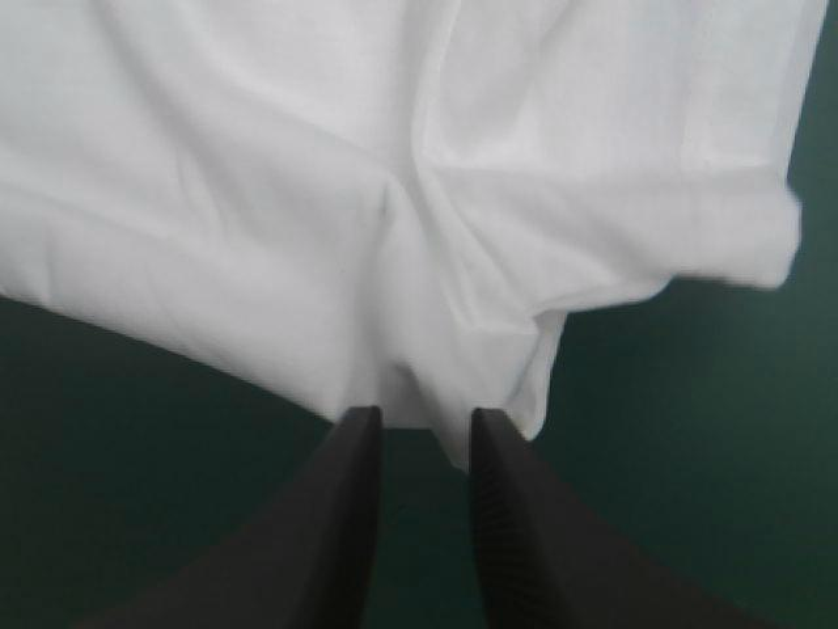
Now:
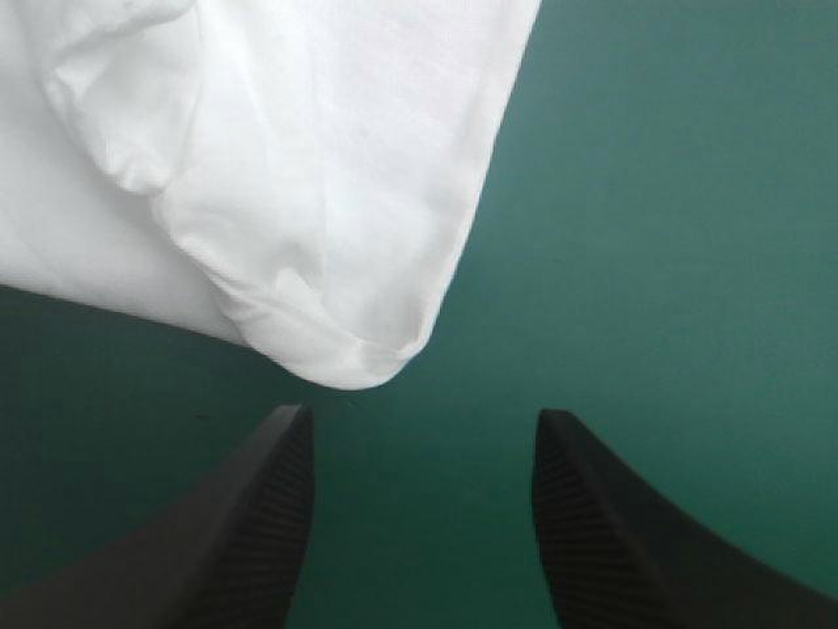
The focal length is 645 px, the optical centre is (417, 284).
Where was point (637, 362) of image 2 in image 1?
[803, 438]
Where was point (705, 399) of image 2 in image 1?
out of view
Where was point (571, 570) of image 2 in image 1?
on the gripper
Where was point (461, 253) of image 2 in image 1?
[562, 326]
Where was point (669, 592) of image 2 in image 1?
on the gripper
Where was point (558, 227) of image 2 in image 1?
[678, 289]
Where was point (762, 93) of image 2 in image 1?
out of view
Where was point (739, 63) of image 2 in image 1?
out of view
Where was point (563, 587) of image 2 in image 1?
on the gripper
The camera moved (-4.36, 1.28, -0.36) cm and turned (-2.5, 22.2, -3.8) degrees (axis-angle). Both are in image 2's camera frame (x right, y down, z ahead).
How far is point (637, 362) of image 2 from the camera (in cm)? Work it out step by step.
Same point in image 1: (803, 438)
Lens distortion: small
Corrected for the turn = (803, 438) rotated by (2.5, -22.2, 3.8) degrees = (506, 405)
Parallax in x = 506 - 637 = -131 px
Pixels from centre = 506 - 417 = 89 px
Depth = (focal length · move right - pixels from centre · move ahead) / parallax = (645 · (-4.36) - 89 · (-0.36)) / (-131) = (-2812.2 - (-32.04)) / (-131) = -2780.16 / (-131) = 21.2 cm
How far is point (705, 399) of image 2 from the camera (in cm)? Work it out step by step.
Same point in image 1: out of view, so can't triangulate
Estimated depth ≈ 21.6 cm
